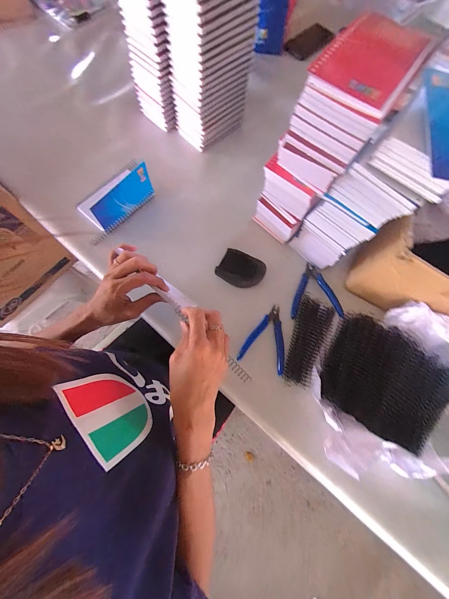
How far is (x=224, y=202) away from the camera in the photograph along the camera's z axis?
0.500m

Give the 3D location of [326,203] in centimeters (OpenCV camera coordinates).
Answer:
(14.6, -13.7, 35.2)

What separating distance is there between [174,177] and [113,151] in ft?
0.494

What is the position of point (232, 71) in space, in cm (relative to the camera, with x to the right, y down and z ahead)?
(1.5, -41.3, 44.5)

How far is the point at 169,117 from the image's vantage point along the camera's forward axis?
0.529 m

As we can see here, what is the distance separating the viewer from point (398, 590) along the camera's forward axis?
0.916m

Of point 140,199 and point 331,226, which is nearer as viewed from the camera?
point 331,226

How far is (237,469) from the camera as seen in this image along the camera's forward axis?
1.063 metres

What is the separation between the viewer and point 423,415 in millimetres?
370

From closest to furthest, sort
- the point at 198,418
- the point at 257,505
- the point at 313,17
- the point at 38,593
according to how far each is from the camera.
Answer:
the point at 38,593, the point at 198,418, the point at 313,17, the point at 257,505

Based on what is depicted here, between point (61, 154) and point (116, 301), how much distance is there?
415 millimetres

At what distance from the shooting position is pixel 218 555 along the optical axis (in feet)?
3.100

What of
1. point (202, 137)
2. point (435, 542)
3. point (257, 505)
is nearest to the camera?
point (435, 542)

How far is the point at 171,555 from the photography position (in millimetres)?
221

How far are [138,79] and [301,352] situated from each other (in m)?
0.615

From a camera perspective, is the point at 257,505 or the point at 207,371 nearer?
the point at 207,371

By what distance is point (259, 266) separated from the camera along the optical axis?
444mm

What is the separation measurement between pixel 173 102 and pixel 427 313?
609mm

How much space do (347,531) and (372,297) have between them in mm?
1137

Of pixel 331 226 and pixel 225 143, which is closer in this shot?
pixel 331 226

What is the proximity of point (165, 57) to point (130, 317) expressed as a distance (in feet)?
1.475

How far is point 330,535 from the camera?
1.019 metres

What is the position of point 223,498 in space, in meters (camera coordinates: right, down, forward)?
(-0.002, 0.826, 1.019)
